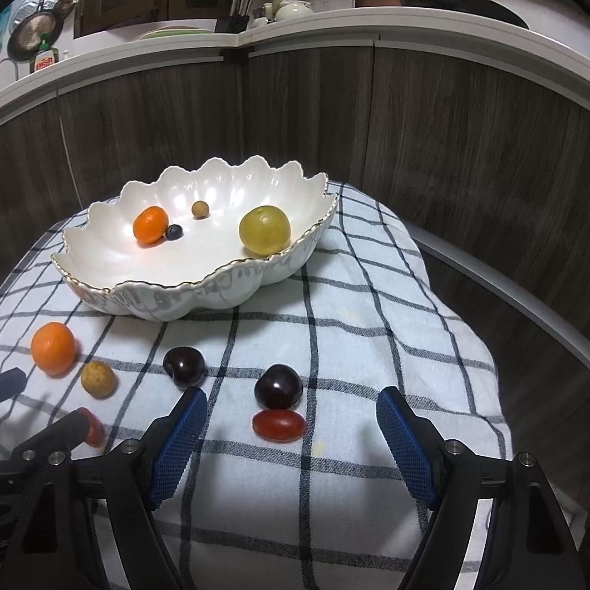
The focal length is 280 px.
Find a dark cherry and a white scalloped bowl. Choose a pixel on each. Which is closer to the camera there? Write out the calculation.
Dark cherry: at (278, 390), depth ≈ 15.1 cm
White scalloped bowl: at (183, 261), depth ≈ 26.6 cm
Compare the depths: 15.1 < 26.6
Answer: dark cherry
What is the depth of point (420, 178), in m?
0.379
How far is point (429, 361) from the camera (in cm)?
17.6
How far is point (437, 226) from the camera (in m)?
0.404
